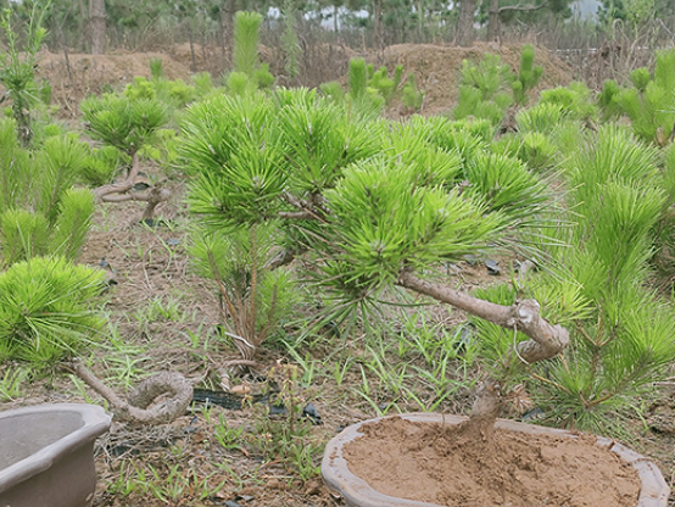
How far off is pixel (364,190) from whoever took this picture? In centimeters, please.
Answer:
Approx. 72.4 centimetres
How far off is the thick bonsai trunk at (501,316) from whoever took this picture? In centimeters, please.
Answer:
Approx. 88.0 centimetres
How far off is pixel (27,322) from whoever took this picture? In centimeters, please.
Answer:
Approx. 99.4 centimetres
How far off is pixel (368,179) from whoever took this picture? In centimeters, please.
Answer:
Approx. 71.6 centimetres
